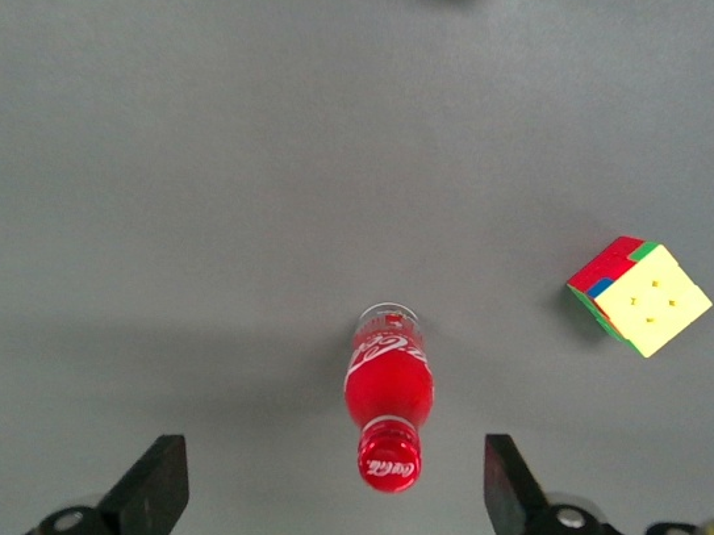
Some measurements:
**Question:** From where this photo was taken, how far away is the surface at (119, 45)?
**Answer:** 367mm

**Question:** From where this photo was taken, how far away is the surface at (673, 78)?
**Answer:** 361mm

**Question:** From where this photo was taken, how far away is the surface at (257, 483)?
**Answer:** 425mm

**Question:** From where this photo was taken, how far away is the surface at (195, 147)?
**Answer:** 378mm

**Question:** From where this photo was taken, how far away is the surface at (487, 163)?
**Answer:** 375mm

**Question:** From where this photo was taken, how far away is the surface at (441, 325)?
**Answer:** 397mm

